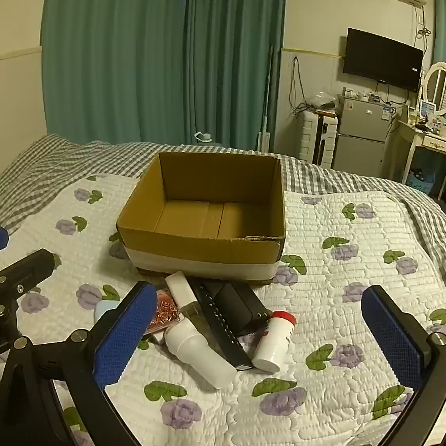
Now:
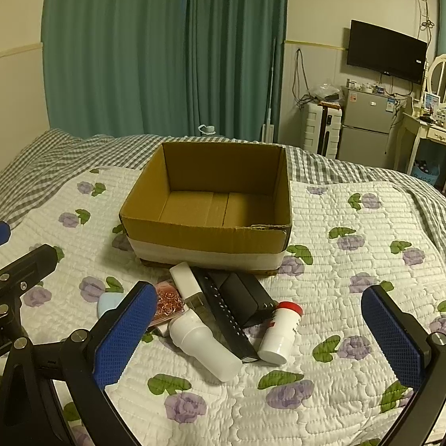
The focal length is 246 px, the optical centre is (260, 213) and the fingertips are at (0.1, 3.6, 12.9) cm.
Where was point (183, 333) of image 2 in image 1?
[179, 341]
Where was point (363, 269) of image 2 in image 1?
[356, 279]
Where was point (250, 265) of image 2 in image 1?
[244, 275]
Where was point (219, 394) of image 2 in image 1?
[214, 401]
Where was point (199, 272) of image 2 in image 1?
[194, 282]
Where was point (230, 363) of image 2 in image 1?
[225, 371]
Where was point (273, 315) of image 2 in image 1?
[267, 324]
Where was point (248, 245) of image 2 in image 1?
[243, 255]
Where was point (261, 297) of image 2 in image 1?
[255, 307]
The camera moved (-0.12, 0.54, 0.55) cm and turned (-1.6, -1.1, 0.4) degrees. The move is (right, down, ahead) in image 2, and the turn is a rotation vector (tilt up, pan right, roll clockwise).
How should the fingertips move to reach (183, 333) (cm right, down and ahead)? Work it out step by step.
Match in image 1: (179, 341)
Lens distortion: too large to triangulate
Depth ≈ 23.8 cm
Right of the camera ≈ -8.4 cm
Down from the camera ≈ 13.2 cm
Offset = (right, down, depth) − fingertips = (-8.4, 13.2, 23.8) − (0.1, 3.6, 12.9) = (-8.5, 9.6, 10.9) cm
Is that point where the fingertips would close? no
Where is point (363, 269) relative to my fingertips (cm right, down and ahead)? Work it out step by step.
Match in image 1: (356, 279)
Lens distortion: too large to triangulate
Depth ≈ 34.0 cm
Right of the camera ≈ 15.5 cm
Down from the camera ≈ 8.5 cm
Offset = (right, down, depth) − fingertips = (15.5, 8.5, 34.0) − (0.1, 3.6, 12.9) = (15.4, 4.9, 21.1) cm
Is that point where the fingertips would close? no
